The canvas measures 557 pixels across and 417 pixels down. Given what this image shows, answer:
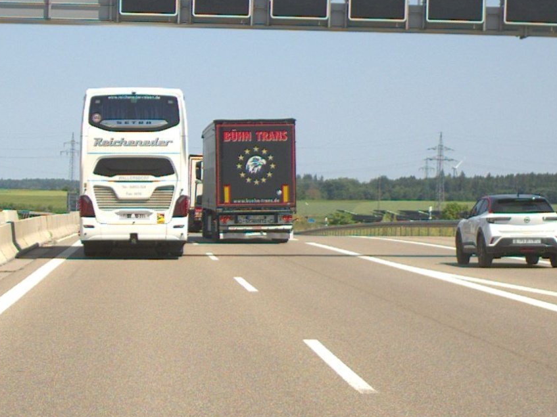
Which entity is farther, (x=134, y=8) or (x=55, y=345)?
(x=134, y=8)

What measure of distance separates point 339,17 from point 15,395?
125ft

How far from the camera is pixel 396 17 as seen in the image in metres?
54.2

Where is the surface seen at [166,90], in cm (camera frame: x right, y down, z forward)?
(-255, -266, 5106)

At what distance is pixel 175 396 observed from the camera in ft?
54.8

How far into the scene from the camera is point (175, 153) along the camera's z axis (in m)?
51.1

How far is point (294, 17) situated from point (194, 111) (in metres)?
4.39

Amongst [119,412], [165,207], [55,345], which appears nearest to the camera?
[119,412]

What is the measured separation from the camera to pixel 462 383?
18.0 metres

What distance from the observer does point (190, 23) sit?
54.2 m

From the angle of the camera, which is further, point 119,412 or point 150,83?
point 150,83

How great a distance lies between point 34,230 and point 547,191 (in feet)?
49.4

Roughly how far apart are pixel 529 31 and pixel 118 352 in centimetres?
3475

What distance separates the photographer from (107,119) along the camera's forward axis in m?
50.9

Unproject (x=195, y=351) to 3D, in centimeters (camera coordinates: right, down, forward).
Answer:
(-77, 133, 2107)

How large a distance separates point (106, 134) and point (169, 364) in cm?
3148

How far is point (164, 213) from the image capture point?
167 ft

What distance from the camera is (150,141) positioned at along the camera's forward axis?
50958mm

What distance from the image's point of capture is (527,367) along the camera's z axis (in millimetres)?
19408

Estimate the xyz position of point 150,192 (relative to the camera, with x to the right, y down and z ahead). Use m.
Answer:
(-2.90, -0.36, 51.01)

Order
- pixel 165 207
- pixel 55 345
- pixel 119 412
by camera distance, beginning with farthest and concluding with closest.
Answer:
pixel 165 207 → pixel 55 345 → pixel 119 412

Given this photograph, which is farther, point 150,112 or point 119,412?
point 150,112

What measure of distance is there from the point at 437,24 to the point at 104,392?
38490mm
